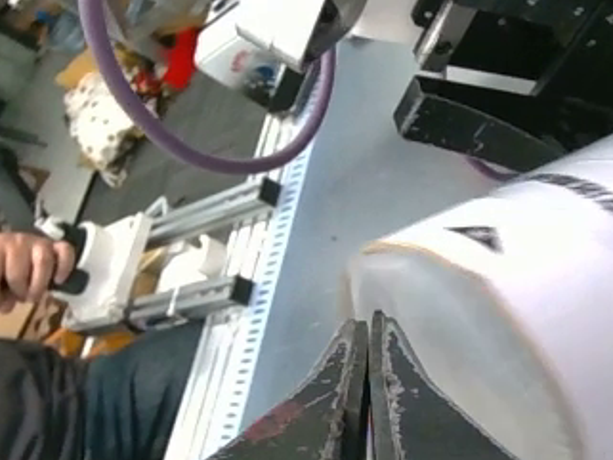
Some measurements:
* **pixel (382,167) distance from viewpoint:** 29 inches
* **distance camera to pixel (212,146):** 122 inches
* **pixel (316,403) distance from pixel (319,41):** 5 inches
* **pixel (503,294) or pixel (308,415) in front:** pixel (308,415)
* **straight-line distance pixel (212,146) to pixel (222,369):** 93 inches
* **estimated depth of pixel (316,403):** 4 inches
